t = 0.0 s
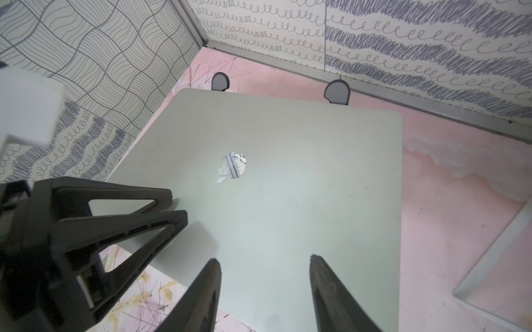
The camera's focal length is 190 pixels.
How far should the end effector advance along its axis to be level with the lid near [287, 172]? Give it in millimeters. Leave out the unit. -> 98
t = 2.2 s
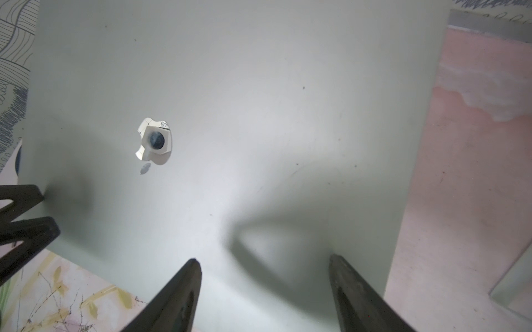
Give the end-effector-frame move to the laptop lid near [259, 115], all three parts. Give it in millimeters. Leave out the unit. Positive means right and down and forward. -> -3, -62, 46
